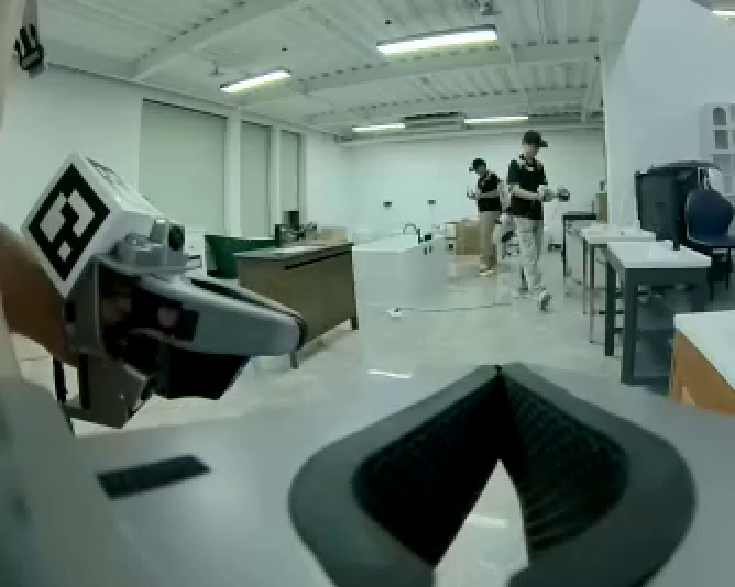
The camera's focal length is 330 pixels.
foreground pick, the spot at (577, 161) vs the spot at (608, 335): spot at (608, 335)
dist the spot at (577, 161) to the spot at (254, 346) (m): 4.82
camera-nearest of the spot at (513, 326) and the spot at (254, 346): spot at (254, 346)
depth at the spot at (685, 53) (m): 1.87
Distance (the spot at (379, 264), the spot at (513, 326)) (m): 1.54
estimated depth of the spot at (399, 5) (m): 2.25
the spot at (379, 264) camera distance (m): 3.59
